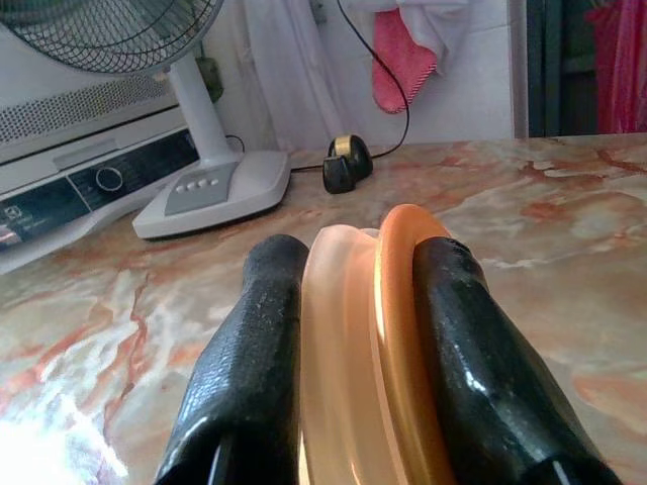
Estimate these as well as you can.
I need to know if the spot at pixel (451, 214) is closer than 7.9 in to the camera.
no
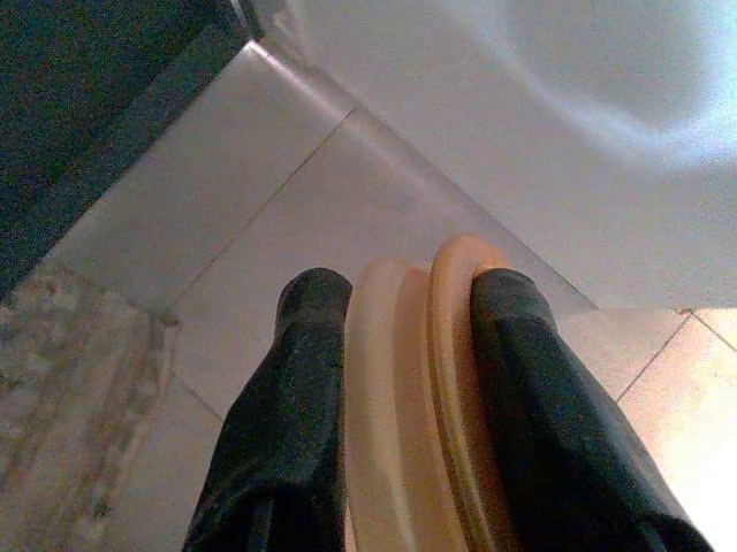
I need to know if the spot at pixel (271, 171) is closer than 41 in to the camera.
yes
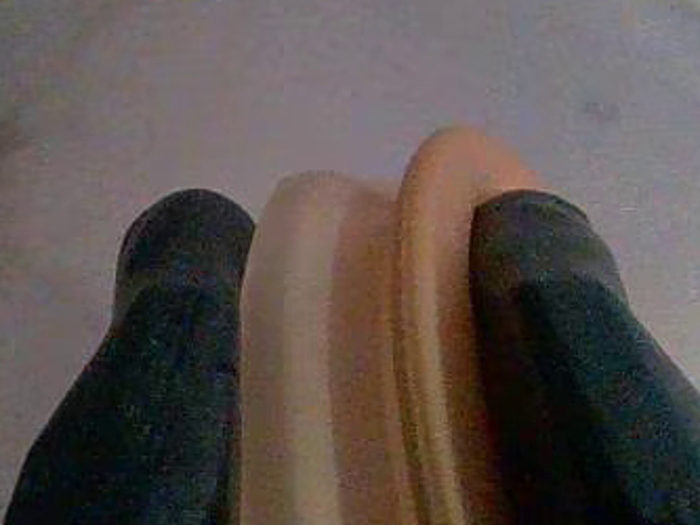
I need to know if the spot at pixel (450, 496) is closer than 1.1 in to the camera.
no
